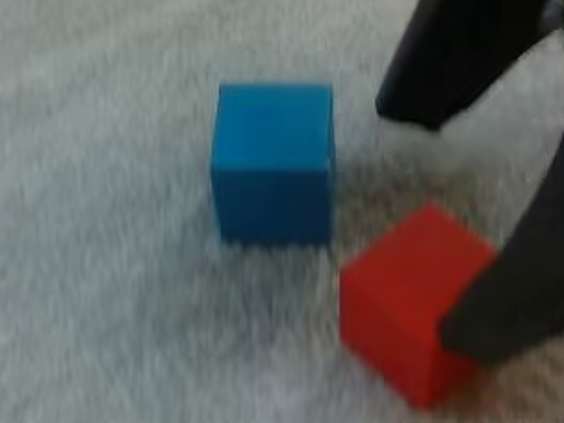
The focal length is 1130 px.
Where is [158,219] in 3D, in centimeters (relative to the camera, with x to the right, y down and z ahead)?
(-4.6, 0.3, 41.8)

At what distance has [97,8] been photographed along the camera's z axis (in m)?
0.501

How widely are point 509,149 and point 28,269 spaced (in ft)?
0.607

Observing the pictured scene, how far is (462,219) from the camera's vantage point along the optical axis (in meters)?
0.416

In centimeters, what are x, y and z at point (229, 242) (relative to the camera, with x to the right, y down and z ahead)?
(-1.9, 1.1, 40.8)

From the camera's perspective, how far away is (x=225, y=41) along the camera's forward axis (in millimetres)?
484

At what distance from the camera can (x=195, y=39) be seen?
48.5cm

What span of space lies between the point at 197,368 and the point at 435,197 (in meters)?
0.114

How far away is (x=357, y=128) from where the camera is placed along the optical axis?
448 mm

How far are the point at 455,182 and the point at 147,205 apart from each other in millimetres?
116

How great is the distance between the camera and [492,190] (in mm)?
422

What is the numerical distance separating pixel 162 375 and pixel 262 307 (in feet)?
0.138

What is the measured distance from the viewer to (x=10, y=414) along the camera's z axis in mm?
371

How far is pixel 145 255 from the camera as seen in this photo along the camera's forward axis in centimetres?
40.7

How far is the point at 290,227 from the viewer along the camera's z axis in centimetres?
40.1

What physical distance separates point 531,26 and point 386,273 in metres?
0.090

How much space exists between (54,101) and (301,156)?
130mm

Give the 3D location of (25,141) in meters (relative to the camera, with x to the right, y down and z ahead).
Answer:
(-0.101, -0.027, 0.451)
